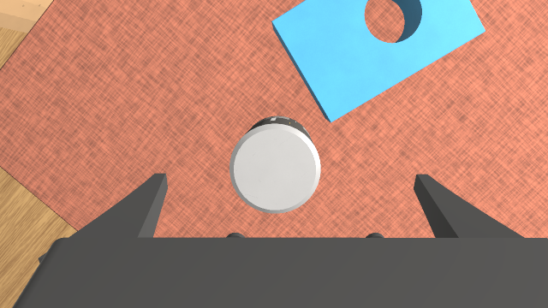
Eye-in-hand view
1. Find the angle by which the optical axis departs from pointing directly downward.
About 9 degrees.
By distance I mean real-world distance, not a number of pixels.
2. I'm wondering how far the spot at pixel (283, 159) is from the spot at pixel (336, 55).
About 4 in.
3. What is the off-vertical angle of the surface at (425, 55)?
About 90 degrees.
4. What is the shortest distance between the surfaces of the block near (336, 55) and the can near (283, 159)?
About 1 in.
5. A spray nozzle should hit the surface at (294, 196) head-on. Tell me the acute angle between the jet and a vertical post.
About 0 degrees.
